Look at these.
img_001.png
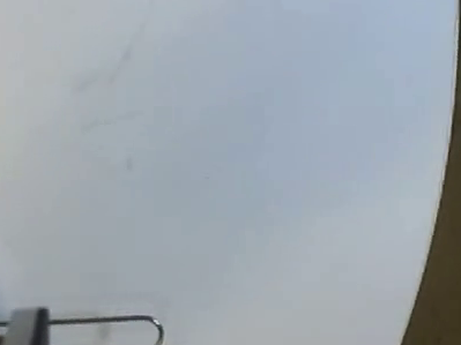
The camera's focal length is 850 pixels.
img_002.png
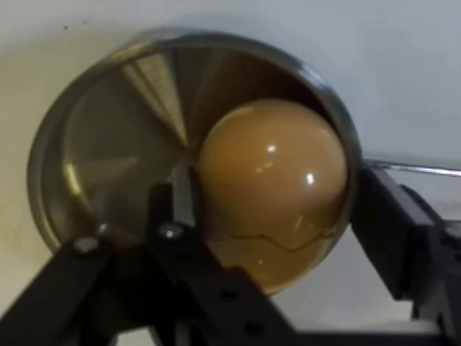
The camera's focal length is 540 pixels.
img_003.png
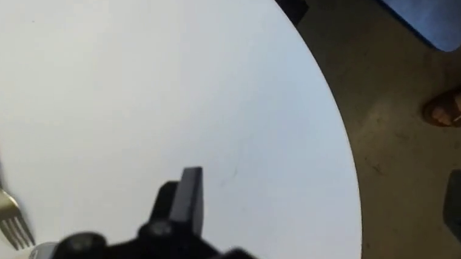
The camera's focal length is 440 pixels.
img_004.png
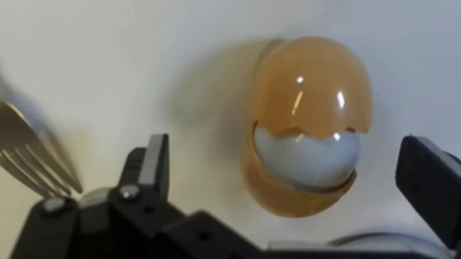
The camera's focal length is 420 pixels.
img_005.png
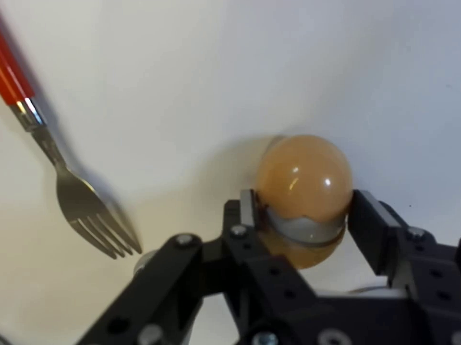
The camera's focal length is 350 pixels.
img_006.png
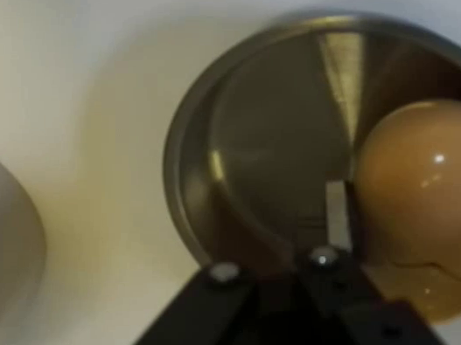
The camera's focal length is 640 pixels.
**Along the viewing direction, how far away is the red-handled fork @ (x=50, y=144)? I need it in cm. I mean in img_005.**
It's roughly 17.7 cm from the lens.

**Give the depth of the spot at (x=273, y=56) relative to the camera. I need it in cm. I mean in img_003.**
Looks like 47.8 cm.

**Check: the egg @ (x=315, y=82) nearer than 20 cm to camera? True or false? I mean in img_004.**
True

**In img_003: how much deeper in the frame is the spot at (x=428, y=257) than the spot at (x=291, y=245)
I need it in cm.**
The gap is 89.0 cm.

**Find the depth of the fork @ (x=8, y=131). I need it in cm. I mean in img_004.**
About 17.8 cm from the camera.

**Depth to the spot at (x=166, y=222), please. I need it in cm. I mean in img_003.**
Roughly 11.8 cm from the viewpoint.

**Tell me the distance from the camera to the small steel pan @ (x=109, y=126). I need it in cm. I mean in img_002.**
Depth: 17.1 cm.

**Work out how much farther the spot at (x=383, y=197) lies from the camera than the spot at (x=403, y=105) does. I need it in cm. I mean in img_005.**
Depth difference is 2.4 cm.

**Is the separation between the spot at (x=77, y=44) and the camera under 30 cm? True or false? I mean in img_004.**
True

